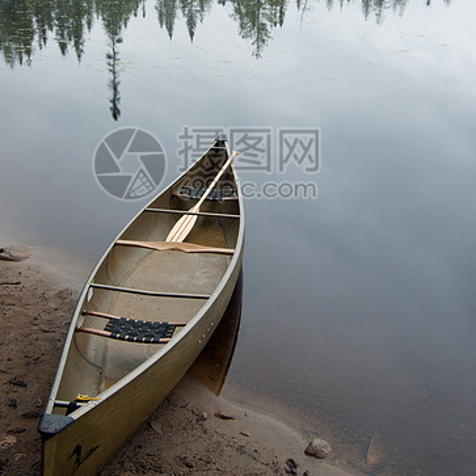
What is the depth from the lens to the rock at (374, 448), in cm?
406.2
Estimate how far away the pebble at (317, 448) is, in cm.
400.8
